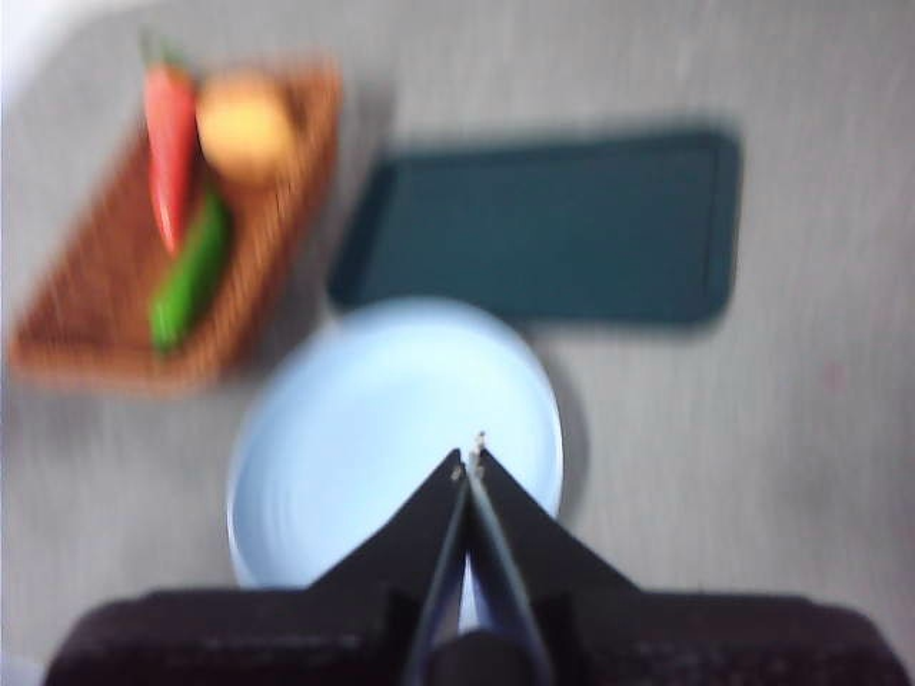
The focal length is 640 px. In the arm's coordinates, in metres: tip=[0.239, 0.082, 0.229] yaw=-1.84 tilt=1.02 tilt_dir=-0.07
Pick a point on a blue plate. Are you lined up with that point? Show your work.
Blue plate: at (393, 429)
Going straight down, the gripper lands at: (600, 652)
Gap right in the picture ≈ -0.113 m
Gap up in the picture ≈ 0.130 m
Picture right, in the arm's axes = (cos(yaw), sin(yaw)) = (cos(-1.84), sin(-1.84)) = (-0.266, -0.964)
Picture up, in the arm's axes = (-sin(yaw), cos(yaw)) = (0.964, -0.266)
Move = gap right · picture right + gap up · picture up = -0.113 · (-0.266, -0.964) + 0.130 · (0.964, -0.266) = (0.155, 0.074) m
Goal = tip + move = (0.239, 0.082) + (0.155, 0.074) = (0.394, 0.156) m
Distance to move = √(0.155² + 0.074²) = 0.172 m
Lined up (within 0.02 m)? 0.172 ≥ 0.02, so no
